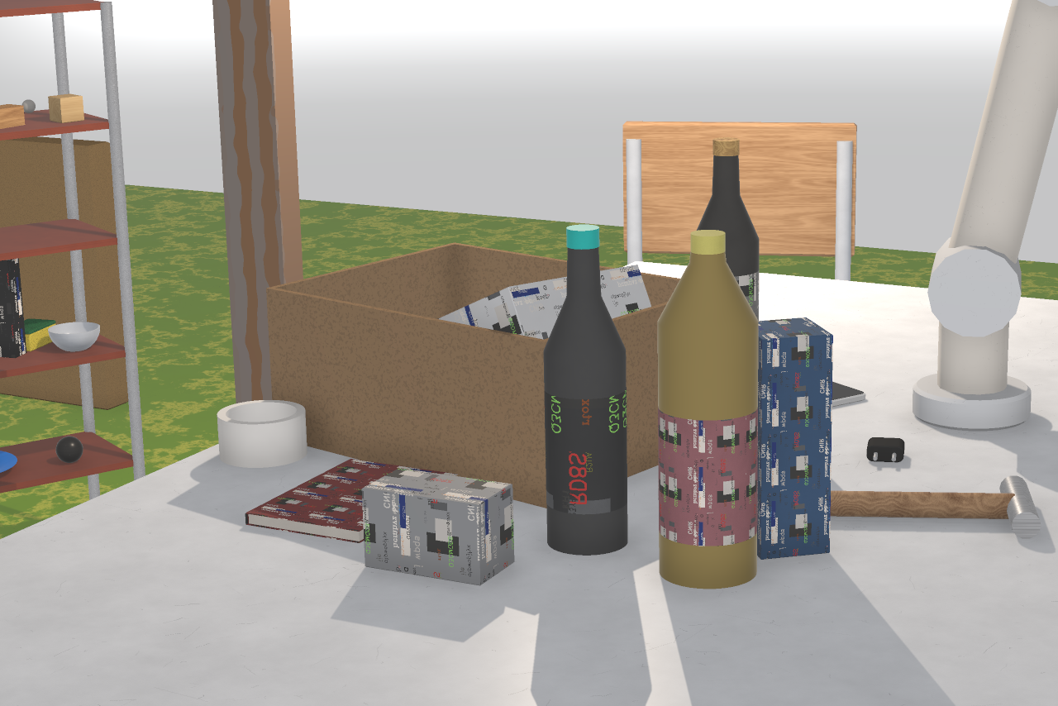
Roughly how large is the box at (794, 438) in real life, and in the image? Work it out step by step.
True span: about 21.8 cm
Opposite edges: (794, 556), (795, 318)
Apparent span = sqrt((795 - 794)^2 + (556 - 318)^2) = 238 px
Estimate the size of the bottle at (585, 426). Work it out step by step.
True span: about 30.6 cm
Opposite edges: (582, 225), (588, 554)
Apparent span = sqrt((588 - 582)^2 + (554 - 225)^2) = 329 px
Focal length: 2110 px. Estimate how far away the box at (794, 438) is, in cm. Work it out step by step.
Distance from the camera = focal length * true span / apparent span = 2110 * 21.8 / 238 = 193.3 cm
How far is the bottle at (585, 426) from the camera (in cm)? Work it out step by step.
Distance from the camera = focal length * true span / apparent span = 2110 * 30.6 / 329 = 196.2 cm
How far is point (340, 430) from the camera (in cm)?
226.4
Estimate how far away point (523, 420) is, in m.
2.08
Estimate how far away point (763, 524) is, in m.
1.92
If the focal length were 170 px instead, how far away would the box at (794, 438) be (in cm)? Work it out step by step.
Distance from the camera = focal length * true span / apparent span = 170 * 21.8 / 238 = 15.6 cm
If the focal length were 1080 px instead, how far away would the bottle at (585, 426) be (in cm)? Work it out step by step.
Distance from the camera = focal length * true span / apparent span = 1080 * 30.6 / 329 = 100.4 cm
